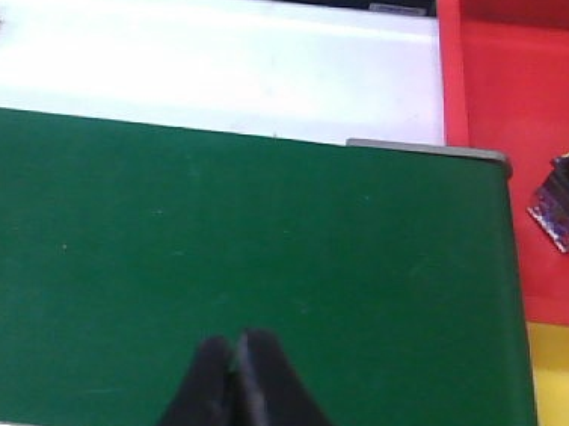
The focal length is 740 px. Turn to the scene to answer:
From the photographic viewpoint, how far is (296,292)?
0.306 m

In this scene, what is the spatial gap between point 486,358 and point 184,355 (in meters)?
0.118

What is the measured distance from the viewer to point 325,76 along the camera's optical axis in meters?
0.463

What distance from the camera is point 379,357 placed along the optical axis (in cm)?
29.4

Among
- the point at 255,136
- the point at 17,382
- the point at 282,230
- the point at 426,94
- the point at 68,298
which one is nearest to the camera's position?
the point at 17,382

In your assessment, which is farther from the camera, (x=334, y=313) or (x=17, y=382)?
(x=334, y=313)

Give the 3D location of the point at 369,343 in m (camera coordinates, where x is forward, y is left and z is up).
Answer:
(0.297, -0.033, -0.052)

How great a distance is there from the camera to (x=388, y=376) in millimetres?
291

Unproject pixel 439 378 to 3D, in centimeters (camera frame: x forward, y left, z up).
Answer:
(29.2, -5.9, -6.3)

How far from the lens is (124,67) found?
45.3cm

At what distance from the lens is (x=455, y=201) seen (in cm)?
33.6

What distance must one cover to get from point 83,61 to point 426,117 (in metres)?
0.214

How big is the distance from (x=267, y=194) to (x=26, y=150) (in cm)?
11.3

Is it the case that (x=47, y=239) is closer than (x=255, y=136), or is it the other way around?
(x=47, y=239)

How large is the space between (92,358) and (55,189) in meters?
0.082

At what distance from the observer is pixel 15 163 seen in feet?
1.077

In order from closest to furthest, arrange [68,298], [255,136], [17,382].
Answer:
[17,382] → [68,298] → [255,136]

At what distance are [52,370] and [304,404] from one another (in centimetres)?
21.4

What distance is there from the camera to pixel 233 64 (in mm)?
463

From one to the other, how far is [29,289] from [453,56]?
279mm

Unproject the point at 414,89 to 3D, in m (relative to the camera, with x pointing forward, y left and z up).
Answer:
(0.463, -0.080, 0.076)

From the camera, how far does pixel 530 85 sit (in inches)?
18.61

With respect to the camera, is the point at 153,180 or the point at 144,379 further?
the point at 153,180
